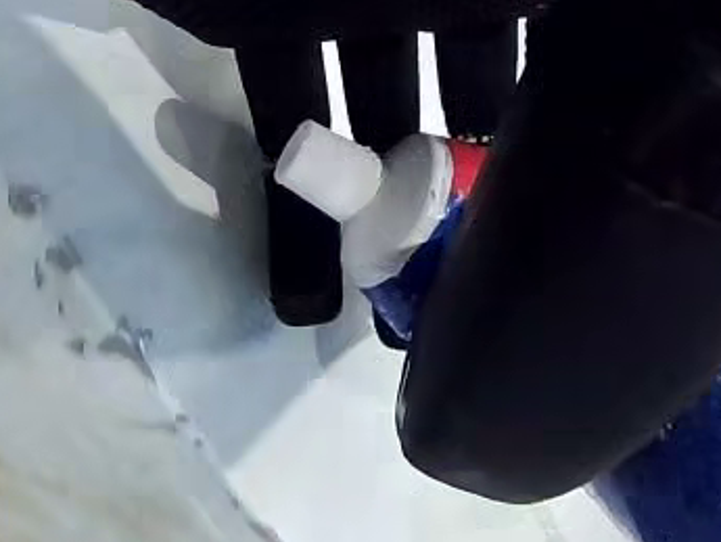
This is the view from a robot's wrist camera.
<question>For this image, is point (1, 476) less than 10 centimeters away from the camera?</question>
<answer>No.</answer>
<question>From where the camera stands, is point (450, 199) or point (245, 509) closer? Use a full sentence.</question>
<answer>Out of point (450, 199) and point (245, 509), closest to the camera is point (450, 199).</answer>
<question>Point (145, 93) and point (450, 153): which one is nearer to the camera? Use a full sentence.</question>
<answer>Looking at point (145, 93) and point (450, 153), what sits nearer the lens is point (450, 153).</answer>
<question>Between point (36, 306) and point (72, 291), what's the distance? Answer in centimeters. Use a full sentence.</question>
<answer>As the crow flies, point (36, 306) to point (72, 291) is 1.0 centimeters.</answer>
